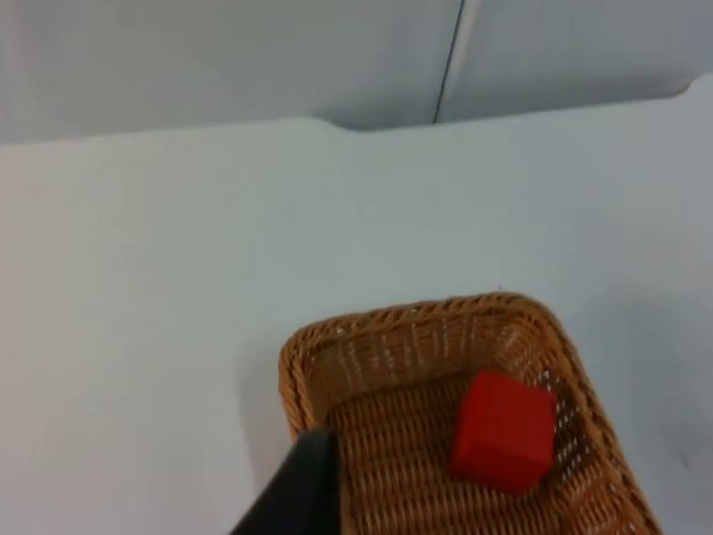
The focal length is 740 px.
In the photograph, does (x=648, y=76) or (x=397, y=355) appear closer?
(x=397, y=355)

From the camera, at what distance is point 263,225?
0.600 m

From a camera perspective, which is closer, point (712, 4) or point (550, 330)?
point (550, 330)

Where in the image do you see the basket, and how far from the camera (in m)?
(403,320), 0.474 m

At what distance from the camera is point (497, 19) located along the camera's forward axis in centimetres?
65.7

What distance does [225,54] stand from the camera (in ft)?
2.007

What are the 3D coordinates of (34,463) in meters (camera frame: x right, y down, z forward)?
(-0.199, 0.121, 0.460)

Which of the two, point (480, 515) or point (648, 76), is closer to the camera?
point (480, 515)

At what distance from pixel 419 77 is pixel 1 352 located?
1.382 ft

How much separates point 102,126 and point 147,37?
10.0cm

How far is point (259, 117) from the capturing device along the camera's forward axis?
0.676m

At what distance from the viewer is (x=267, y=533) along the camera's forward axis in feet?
0.372

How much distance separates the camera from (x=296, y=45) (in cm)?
62.2

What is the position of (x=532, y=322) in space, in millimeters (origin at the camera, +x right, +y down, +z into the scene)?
(118, 37, 495)

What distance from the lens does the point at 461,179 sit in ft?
2.149

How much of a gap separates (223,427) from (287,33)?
0.324 m

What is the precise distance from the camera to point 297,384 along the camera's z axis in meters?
0.439

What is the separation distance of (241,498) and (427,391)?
0.142m

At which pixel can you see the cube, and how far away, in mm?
[505,431], 430 mm
